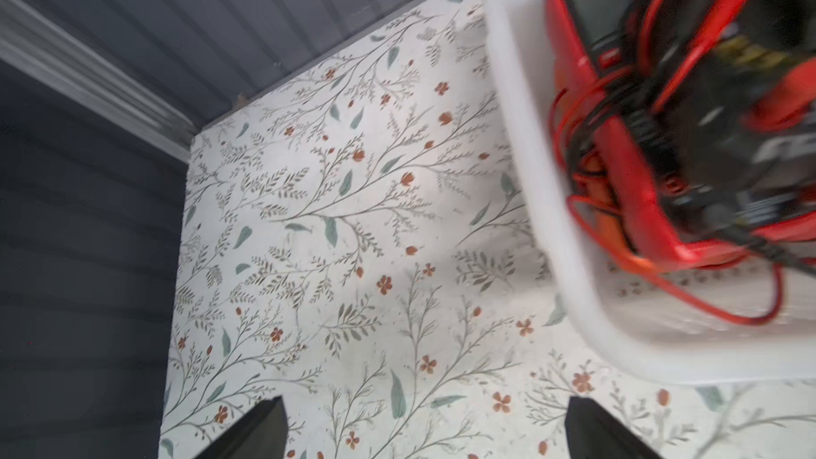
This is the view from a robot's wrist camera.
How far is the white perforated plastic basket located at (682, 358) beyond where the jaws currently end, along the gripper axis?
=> 21 mm
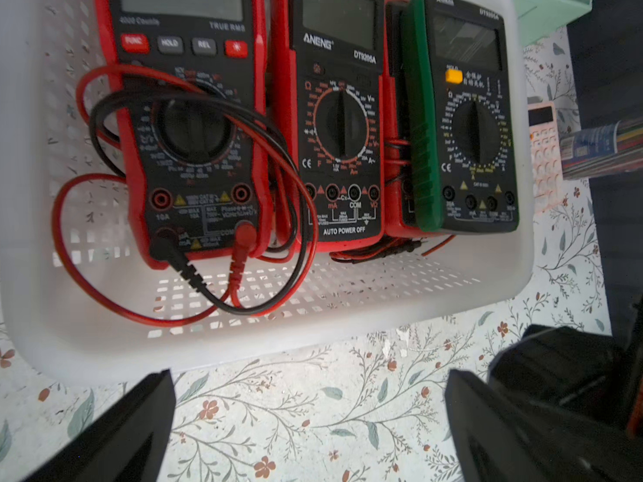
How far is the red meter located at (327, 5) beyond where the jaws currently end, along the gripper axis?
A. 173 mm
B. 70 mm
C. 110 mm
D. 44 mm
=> A
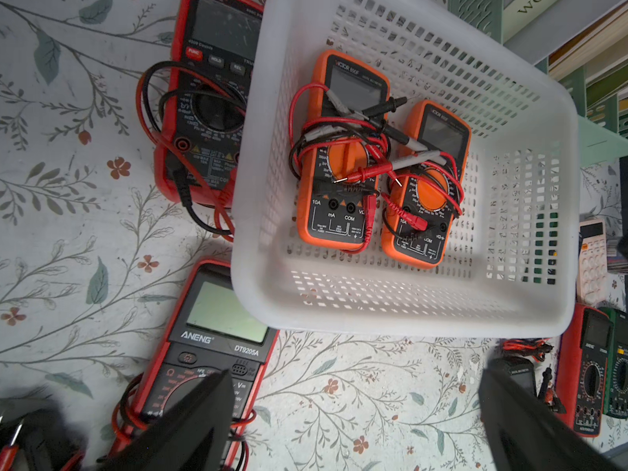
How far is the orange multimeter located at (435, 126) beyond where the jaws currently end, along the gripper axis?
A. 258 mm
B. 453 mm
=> A
